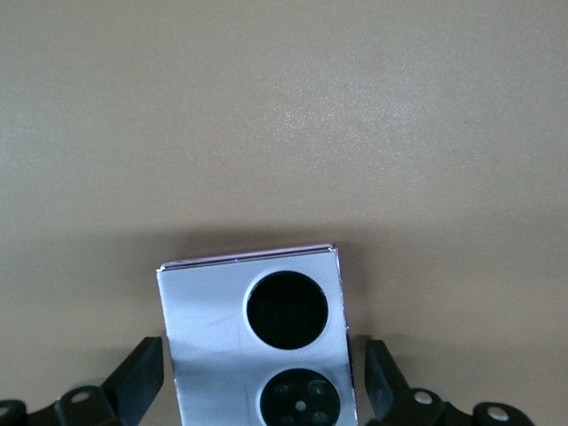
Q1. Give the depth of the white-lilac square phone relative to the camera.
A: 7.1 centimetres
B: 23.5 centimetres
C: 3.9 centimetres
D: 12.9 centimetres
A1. D: 12.9 centimetres

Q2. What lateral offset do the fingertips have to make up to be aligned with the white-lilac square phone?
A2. left by 0.2 centimetres

